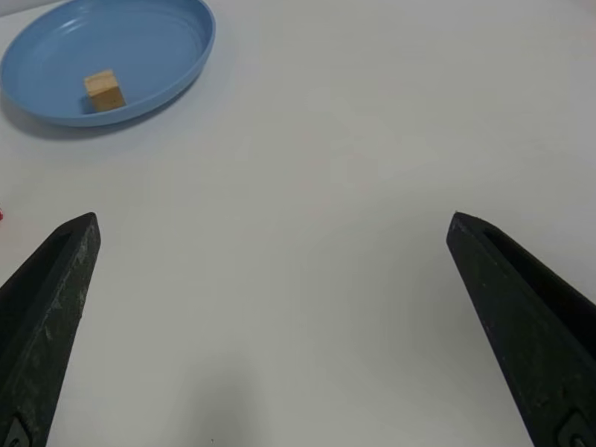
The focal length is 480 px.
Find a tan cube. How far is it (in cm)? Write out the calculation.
Position in the image: (101, 82)
Edges: (96, 73), (110, 109)
Size in pixels = √((110 − 96)² + (109 − 73)²) = 39 px
Real size ≈ 3.1 cm
Distance from the camera = focal length × real size / size in pixels = 480 × 3.1 / 39 = 38.2 cm
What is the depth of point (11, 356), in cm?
7.6
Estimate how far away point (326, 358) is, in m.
0.265
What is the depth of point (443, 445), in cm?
23.0
